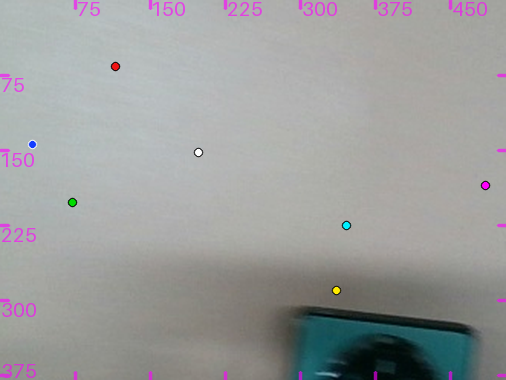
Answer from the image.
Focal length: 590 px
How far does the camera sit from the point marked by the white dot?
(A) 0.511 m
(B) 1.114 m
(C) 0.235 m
C
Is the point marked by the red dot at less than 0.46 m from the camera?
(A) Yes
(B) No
A
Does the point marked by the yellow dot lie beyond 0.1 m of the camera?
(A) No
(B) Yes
B
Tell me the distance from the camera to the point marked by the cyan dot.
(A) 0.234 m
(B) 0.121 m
A
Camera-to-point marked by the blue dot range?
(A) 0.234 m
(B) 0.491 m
A
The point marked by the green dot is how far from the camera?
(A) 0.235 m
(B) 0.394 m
A
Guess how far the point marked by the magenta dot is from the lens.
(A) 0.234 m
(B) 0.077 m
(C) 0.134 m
A
